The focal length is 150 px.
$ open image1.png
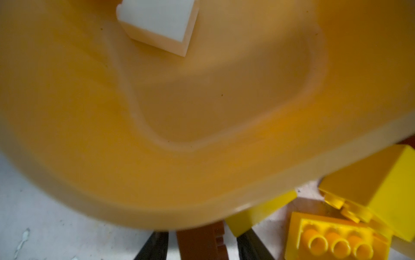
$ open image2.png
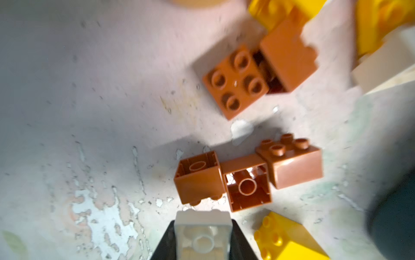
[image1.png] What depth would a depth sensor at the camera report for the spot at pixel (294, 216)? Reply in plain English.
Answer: The camera is 10.2 centimetres from the spot at pixel (294, 216).
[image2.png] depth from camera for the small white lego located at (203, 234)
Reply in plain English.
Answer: Close to 7.9 centimetres.
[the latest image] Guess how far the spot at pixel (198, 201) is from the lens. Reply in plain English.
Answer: The camera is 10.3 centimetres from the spot at pixel (198, 201).
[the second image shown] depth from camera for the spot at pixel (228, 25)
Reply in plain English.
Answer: Looks like 9.9 centimetres.
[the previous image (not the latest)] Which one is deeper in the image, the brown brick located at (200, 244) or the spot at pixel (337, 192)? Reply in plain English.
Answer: The more distant is the spot at pixel (337, 192).
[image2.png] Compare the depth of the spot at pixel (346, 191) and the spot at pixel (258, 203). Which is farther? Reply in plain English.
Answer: The spot at pixel (346, 191) is farther.
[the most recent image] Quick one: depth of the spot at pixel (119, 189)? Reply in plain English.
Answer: The camera is 12.8 centimetres from the spot at pixel (119, 189).
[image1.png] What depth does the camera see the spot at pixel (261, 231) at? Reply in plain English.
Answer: The camera is 10.7 centimetres from the spot at pixel (261, 231).
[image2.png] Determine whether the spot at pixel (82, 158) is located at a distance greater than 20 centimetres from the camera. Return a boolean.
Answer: false
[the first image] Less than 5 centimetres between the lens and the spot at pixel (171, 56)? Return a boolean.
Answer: false
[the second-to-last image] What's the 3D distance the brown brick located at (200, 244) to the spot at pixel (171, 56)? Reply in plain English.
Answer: 10.5 centimetres
